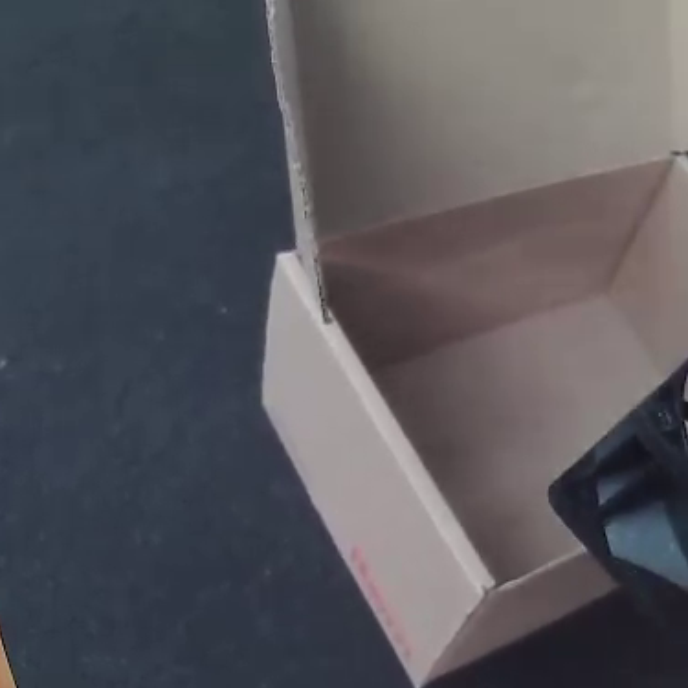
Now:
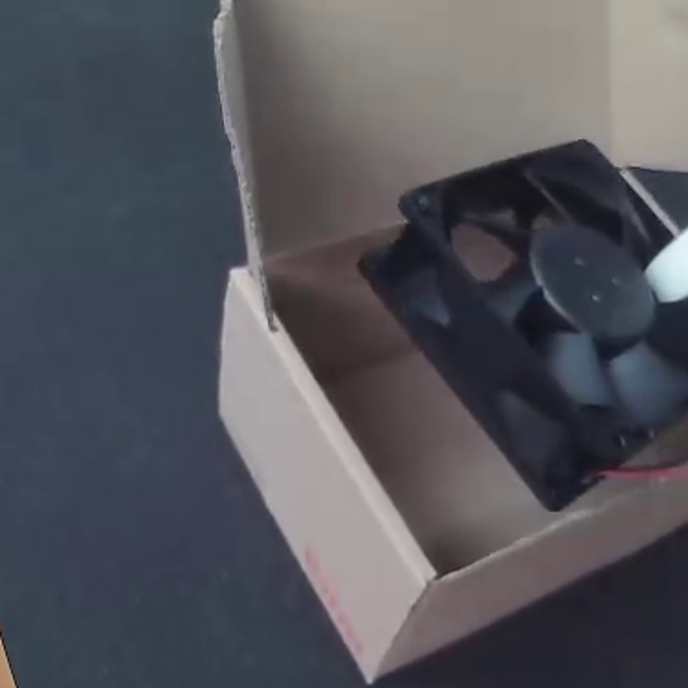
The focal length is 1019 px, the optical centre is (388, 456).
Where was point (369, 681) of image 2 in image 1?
[417, 687]
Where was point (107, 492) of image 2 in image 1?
[143, 484]
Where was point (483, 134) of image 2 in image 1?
[546, 118]
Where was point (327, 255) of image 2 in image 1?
[382, 241]
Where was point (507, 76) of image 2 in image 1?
[572, 57]
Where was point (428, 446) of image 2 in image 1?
[480, 439]
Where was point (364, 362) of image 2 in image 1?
[414, 349]
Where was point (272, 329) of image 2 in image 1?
[325, 320]
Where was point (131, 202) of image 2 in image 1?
[169, 177]
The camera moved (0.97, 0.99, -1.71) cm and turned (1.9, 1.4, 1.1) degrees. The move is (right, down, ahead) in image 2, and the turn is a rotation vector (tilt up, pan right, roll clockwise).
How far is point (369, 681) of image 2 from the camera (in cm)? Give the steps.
Same point in image 1: (417, 687)
Lens distortion: small
With the camera's turn undone = (417, 687) rotated by (-1.9, -1.4, -1.1) degrees = (397, 722)
Parallax in y = 722 − 681 = 41 px
Pixels from centre = 722 − 456 = 266 px
Depth = (focal length × move down − pixels from centre × move ahead) ÷ parallax = (1019 × 0.99 − 266 × (-1.71)) ÷ 41 = (1008.81 − (-454.86)) ÷ 41 = 1463.67 ÷ 41 = 35.7 cm
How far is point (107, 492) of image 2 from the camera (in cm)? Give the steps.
Same point in image 1: (143, 484)
Lens distortion: too large to triangulate
Depth ≈ 37.6 cm
